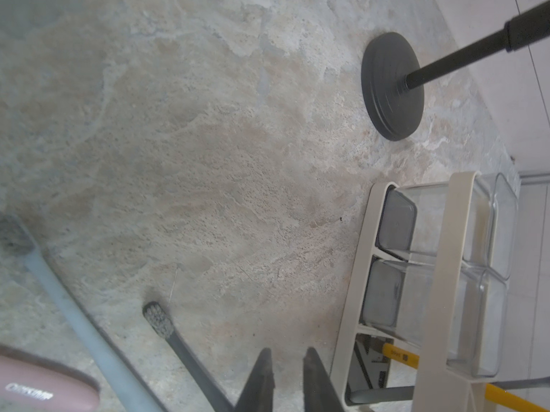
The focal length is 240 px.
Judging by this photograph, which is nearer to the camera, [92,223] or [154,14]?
[92,223]

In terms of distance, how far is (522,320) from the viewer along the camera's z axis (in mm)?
547

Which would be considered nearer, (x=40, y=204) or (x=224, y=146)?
(x=40, y=204)

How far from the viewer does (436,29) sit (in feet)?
1.184

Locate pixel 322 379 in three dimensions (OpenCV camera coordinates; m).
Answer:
(0.015, 0.050, 0.071)

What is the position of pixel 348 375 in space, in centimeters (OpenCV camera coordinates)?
(7.2, 15.6, 22.3)

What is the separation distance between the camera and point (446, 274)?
0.586 feet

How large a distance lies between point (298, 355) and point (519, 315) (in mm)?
700

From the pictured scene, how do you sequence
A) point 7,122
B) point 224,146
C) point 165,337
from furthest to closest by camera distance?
1. point 224,146
2. point 165,337
3. point 7,122

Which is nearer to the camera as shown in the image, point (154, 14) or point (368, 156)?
point (154, 14)

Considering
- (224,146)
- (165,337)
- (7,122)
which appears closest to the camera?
(7,122)

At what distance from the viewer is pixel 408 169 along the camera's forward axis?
310 mm

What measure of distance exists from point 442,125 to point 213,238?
387 mm

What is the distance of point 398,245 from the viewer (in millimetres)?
261

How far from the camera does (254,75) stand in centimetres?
19.4

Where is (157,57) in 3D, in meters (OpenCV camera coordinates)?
(-0.073, -0.086, 0.159)

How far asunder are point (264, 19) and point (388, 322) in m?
0.290

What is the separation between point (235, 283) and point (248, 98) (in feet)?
0.434

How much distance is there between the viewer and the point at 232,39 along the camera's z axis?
0.608 ft

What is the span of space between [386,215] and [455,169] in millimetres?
234

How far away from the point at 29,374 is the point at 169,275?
0.239ft

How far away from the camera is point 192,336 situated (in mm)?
162

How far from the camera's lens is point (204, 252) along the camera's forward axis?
16.8 centimetres
